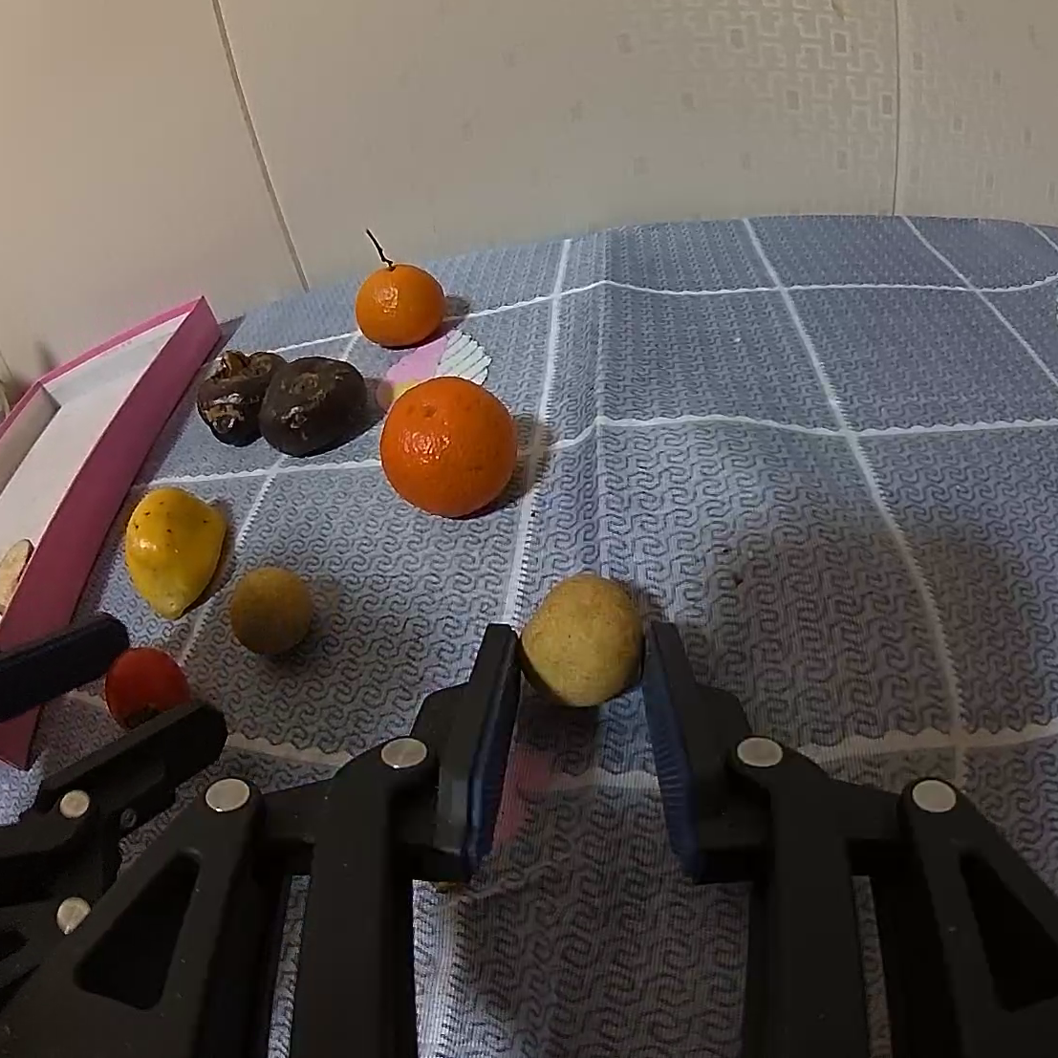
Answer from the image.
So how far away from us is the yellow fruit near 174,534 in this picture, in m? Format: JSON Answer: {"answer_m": 0.154}
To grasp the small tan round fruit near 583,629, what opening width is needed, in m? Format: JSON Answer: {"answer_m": 0.023}
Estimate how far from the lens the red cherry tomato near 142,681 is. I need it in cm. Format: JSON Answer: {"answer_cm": 11.4}
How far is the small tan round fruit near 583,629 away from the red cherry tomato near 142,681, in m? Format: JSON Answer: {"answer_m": 0.115}
